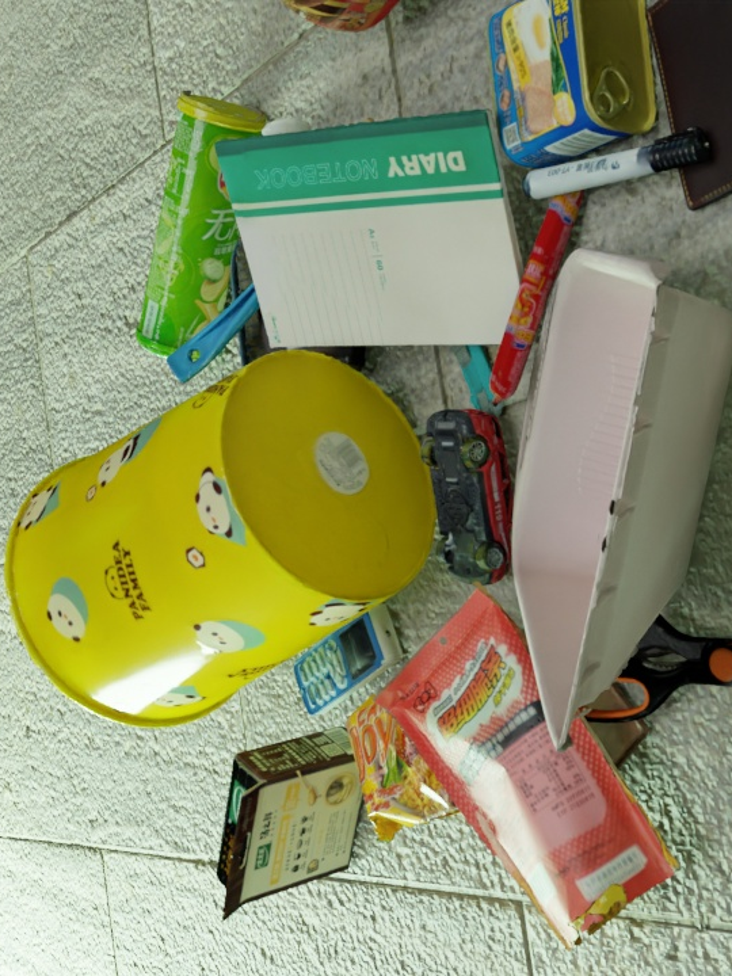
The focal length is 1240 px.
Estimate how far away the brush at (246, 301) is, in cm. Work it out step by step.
Edges: (301, 120), (179, 381)
Actual span across the line of sight ≈ 20.8 cm
Apparent span = √((301 - 179)² + (381 - 120)²) = 288 px
Depth = focal length · actual span / apparent span = 1240 · 20.8 / 288 = 89.6 cm
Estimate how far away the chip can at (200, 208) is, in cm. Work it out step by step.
Edges: (217, 99), (166, 356)
Actual span across the line of sight ≈ 22.1 cm
Apparent span = √((217 - 166)² + (356 - 99)²) = 262 px
Depth = focal length · actual span / apparent span = 1240 · 22.1 / 262 = 104.6 cm
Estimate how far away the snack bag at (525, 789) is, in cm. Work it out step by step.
Edges: (429, 640), (628, 904)
Actual span across the line of sight ≈ 20.3 cm
Apparent span = √((628 - 429)² + (904 - 640)²) = 331 px
Depth = focal length · actual span / apparent span = 1240 · 20.3 / 331 = 76.0 cm
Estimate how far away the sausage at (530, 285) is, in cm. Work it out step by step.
Edges: (567, 193), (495, 405)
Actual span across the line of sight ≈ 13.9 cm
Apparent span = √((567 - 495)² + (405 - 193)²) = 224 px
Depth = focal length · actual span / apparent span = 1240 · 13.9 / 224 = 76.9 cm
